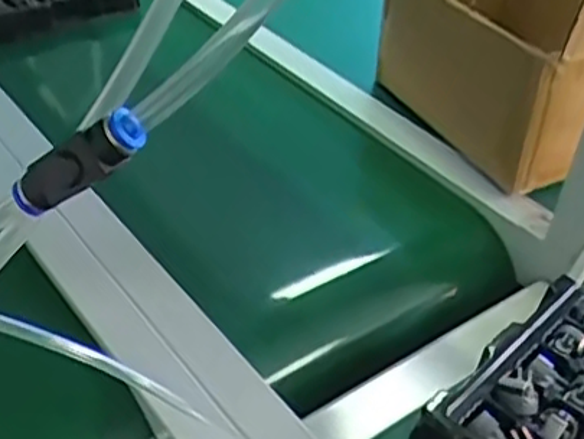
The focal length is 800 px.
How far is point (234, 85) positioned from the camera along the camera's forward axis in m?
0.924

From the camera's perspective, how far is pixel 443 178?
0.809 metres

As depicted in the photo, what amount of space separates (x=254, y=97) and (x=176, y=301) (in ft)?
1.199

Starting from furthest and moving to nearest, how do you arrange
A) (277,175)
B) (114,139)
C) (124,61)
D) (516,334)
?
(277,175), (516,334), (124,61), (114,139)

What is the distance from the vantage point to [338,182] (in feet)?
2.966

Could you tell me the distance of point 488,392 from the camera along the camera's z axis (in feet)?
1.815

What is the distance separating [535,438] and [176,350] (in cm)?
25.9

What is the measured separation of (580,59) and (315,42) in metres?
0.358

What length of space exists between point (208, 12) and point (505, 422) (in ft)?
2.230

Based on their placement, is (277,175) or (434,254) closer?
(434,254)

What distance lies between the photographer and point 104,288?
2.135 ft

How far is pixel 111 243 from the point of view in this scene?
69.6cm

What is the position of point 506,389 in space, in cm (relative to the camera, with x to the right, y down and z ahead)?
(14.8, 11.7, 55.7)

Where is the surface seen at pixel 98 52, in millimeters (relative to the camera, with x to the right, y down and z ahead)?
(-258, -223, 1067)

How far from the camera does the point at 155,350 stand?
0.601 m

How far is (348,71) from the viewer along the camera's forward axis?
952mm

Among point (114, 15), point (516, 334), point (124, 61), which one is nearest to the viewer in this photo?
point (124, 61)

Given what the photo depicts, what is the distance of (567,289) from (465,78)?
0.273 m

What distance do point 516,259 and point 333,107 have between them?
0.270 meters

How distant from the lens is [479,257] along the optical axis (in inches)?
30.94

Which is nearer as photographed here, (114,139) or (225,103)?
(114,139)

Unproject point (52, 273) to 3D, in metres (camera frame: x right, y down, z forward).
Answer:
(-0.200, 0.045, 0.665)

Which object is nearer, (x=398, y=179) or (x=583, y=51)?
(x=583, y=51)
